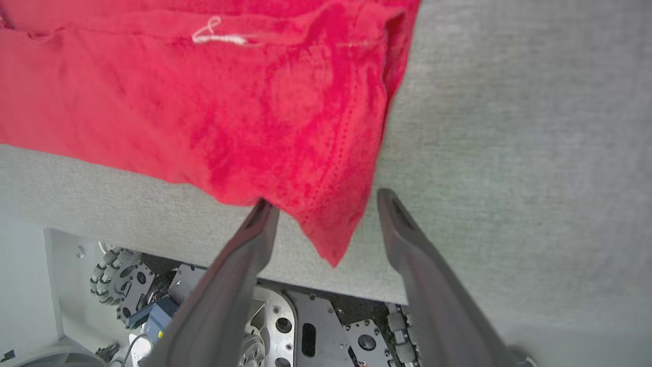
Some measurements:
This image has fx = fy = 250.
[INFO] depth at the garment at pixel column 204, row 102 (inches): 4.8
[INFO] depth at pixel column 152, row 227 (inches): 7.0
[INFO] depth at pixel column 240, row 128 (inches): 4.7
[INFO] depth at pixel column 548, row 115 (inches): 3.6
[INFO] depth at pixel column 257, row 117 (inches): 4.5
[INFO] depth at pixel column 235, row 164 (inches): 4.7
